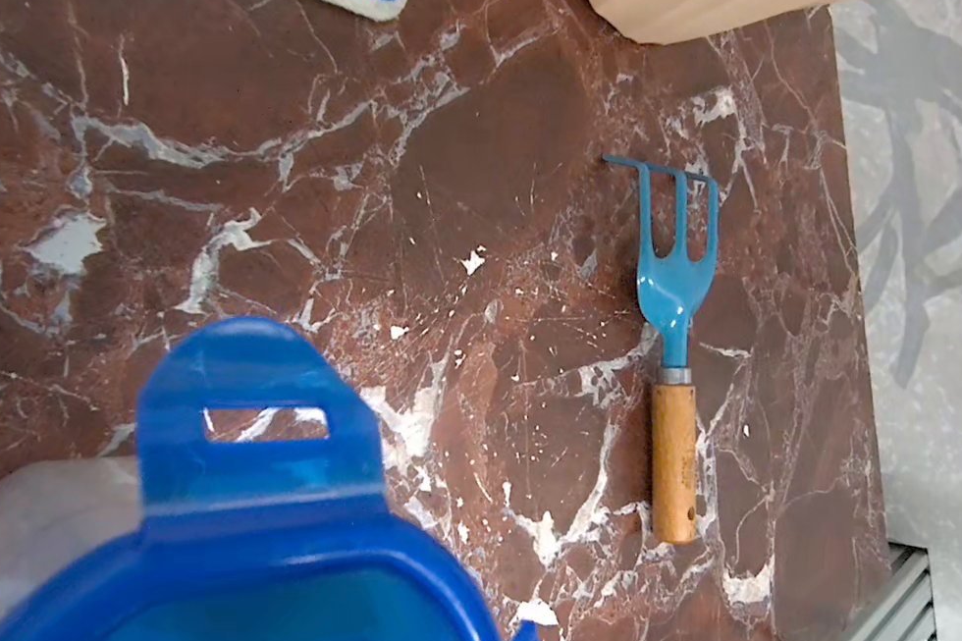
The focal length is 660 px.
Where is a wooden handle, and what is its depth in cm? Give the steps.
Pixel: (675, 408)
Edges: (674, 543), (675, 384)
Span in the image = sqrt((675 - 674)^2 + (543 - 384)^2) = 159 px
Real span: about 8.0 cm
Depth = focal length * real span / span in the image = 660 * 8.0 / 159 = 33.2 cm
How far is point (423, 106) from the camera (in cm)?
28.1
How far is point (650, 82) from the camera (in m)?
0.377
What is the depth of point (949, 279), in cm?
56.2
